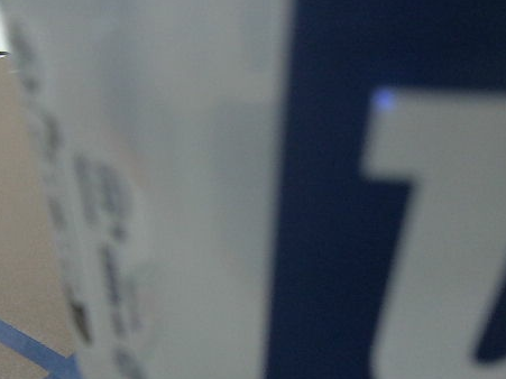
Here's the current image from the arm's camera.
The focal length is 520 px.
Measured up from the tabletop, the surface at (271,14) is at 18.4 centimeters.
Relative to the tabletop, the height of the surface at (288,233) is 14.0 centimeters.
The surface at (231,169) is 14.7 centimeters above the tabletop.
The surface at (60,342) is 0.0 centimeters above the tabletop.
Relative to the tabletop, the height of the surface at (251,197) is 14.4 centimeters.
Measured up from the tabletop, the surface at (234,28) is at 18.1 centimeters.
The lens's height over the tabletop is 20.4 centimeters.
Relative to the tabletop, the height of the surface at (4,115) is 0.0 centimeters.
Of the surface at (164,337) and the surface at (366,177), the surface at (164,337) is lower.
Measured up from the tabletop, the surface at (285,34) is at 18.2 centimeters.
